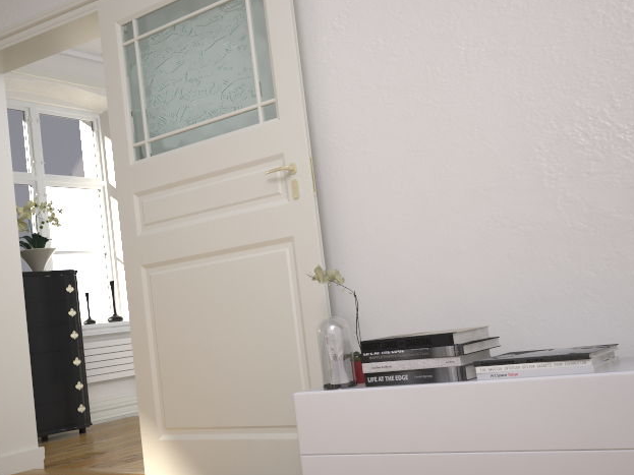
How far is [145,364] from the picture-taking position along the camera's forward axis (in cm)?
389

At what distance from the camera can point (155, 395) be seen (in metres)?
3.85

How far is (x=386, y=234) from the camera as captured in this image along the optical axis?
11.0ft

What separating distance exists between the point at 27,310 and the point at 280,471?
3.48 m

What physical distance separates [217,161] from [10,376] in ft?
6.27

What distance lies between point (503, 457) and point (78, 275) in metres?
6.20

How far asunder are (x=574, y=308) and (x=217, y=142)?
1.52m

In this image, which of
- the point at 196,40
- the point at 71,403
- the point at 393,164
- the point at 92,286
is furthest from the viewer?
the point at 92,286

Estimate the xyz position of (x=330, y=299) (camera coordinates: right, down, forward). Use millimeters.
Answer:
(50, 239, 3470)

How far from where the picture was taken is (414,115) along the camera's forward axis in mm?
3281

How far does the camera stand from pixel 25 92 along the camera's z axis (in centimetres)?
780

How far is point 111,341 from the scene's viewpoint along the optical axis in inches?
302

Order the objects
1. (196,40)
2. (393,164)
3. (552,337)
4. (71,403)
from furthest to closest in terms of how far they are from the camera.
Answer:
1. (71,403)
2. (196,40)
3. (393,164)
4. (552,337)

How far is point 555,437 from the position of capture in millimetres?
2464

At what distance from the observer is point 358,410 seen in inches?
110

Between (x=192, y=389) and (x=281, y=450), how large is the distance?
0.51 meters

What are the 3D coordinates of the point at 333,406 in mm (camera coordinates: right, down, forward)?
(51, 533, 2845)

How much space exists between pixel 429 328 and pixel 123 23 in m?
1.93

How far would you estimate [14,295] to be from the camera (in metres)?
4.77

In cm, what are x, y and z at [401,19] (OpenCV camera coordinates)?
(31, -80, 331)

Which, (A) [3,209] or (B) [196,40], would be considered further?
(A) [3,209]

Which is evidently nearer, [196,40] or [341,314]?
[341,314]

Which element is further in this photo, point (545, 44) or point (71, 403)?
point (71, 403)
